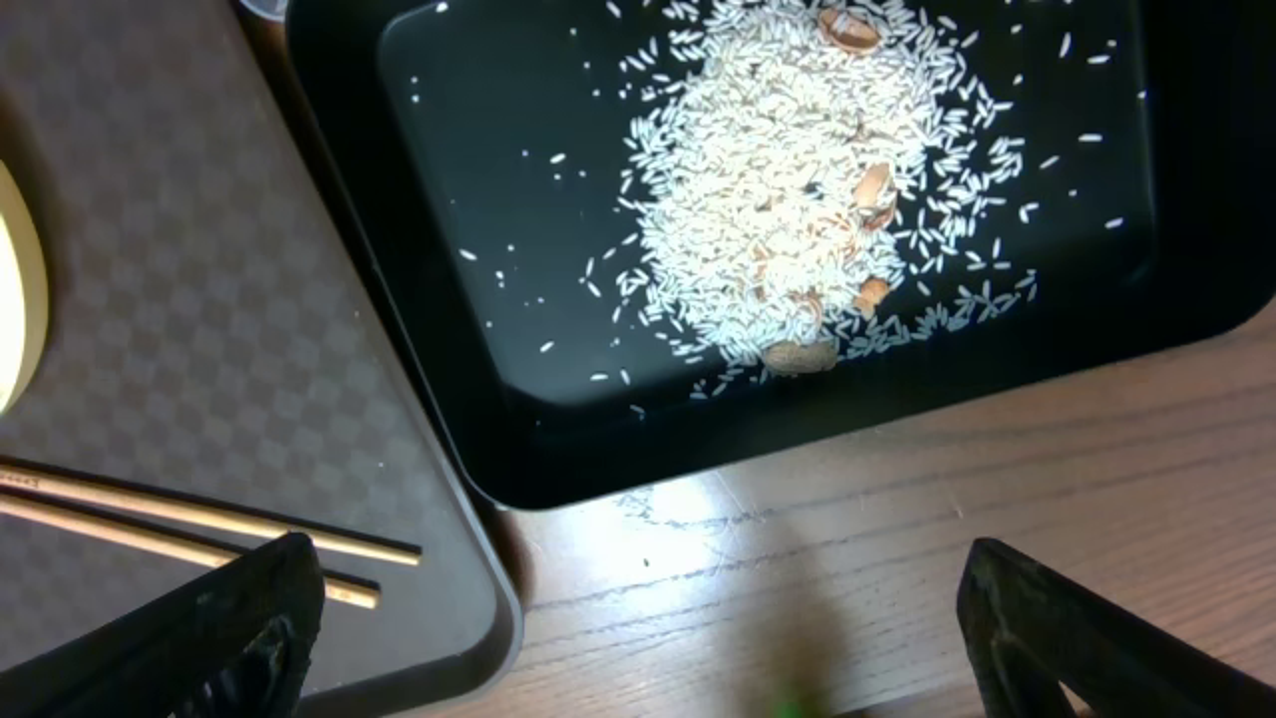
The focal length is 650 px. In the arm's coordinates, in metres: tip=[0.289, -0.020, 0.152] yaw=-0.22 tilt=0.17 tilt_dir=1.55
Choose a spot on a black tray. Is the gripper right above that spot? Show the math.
Black tray: at (1153, 286)
Where the gripper would land: (648, 335)
Offset right in the picture ≈ 0.185 m
Offset up in the picture ≈ 0.023 m
Picture right, in the arm's axes = (cos(yaw), sin(yaw)) = (cos(-0.22), sin(-0.22)) = (0.976, -0.218)
Picture up, in the arm's axes = (-sin(yaw), cos(yaw)) = (0.218, 0.976)
Move = offset right · picture right + offset up · picture up = 0.185 · (0.976, -0.218) + 0.023 · (0.218, 0.976) = (0.186, -0.018) m
Target = tip + move = (0.289, -0.020) + (0.186, -0.018) = (0.475, -0.038) m
Distance to move = √(0.186² + (-0.018)²) = 0.187 m
Lined up (within 0.02 m)? 0.187 ≥ 0.02, so no
